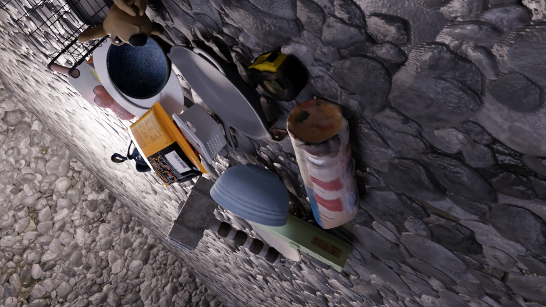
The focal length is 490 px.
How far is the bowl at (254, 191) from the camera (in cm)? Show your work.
Edges: (216, 179), (289, 213)
Actual span ≈ 14.6 cm
Span in pixels = √((289 − 216)² + (213 − 179)²) = 81 px
Depth = focal length × actual span / span in pixels = 490 × 14.6 / 81 = 88.3 cm
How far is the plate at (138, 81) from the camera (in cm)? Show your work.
Edges: (98, 77), (177, 77)
Actual span ≈ 15.2 cm
Span in pixels = 177 − 98 = 79 px
Depth = focal length × actual span / span in pixels = 490 × 15.2 / 79 = 94.3 cm
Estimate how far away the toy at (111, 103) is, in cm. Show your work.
Edges: (94, 87), (129, 120)
Actual span ≈ 10.7 cm
Span in pixels = √((129 − 94)² + (120 − 87)²) = 48 px
Depth = focal length × actual span / span in pixels = 490 × 10.7 / 48 = 109.2 cm
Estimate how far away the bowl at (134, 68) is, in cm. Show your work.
Edges: (107, 67), (171, 67)
Actual span ≈ 10.8 cm
Span in pixels = 171 − 107 = 64 px
Depth = focal length × actual span / span in pixels = 490 × 10.8 / 64 = 82.7 cm
